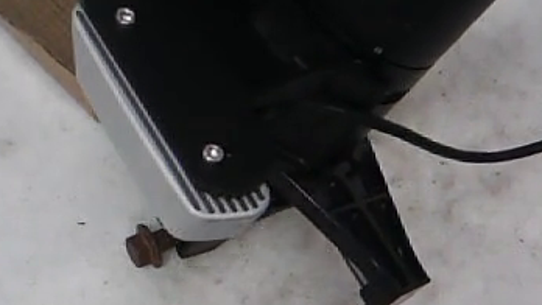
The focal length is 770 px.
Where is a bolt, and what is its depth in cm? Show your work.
Pixel: (148, 245)
Edge pixels: (133, 236), (164, 257)
Apparent size = √((164 - 133)² + (257 - 236)²) = 37 px
Actual size ≈ 1.6 cm
Distance = focal length × actual size / apparent size = 770 × 1.6 / 37 = 33.3 cm
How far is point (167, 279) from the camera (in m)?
0.332
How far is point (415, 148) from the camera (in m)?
0.384
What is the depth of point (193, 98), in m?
0.199
